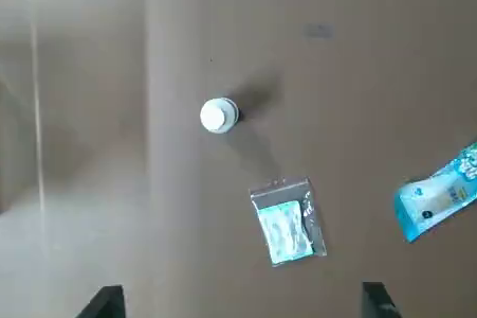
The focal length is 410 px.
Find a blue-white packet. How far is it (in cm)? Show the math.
Pixel: (423, 202)
Endpoints: (438, 172), (459, 208)
Apparent size = √((459 − 438)² + (208 − 172)²) = 42 px
Real size ≈ 6.4 cm
Depth = focal length × real size / apparent size = 410 × 6.4 / 42 = 62.5 cm
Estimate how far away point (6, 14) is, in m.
0.59
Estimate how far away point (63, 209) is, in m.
0.63
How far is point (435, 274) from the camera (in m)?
0.63
